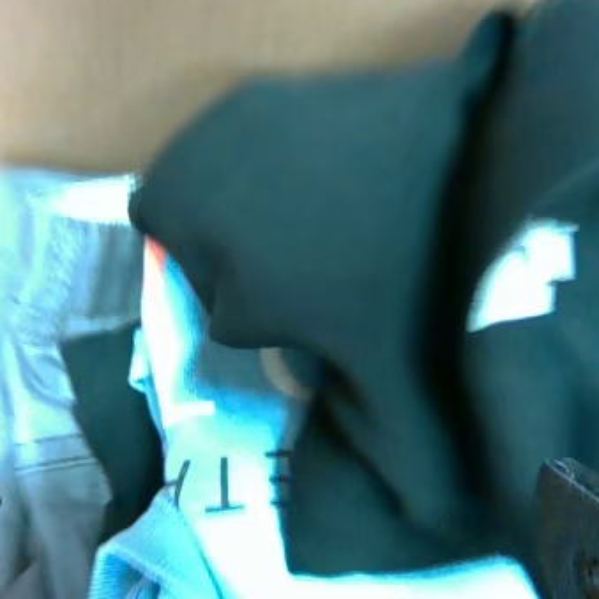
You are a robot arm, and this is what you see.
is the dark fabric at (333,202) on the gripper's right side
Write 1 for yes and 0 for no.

1

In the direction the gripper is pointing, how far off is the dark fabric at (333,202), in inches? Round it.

~2 in

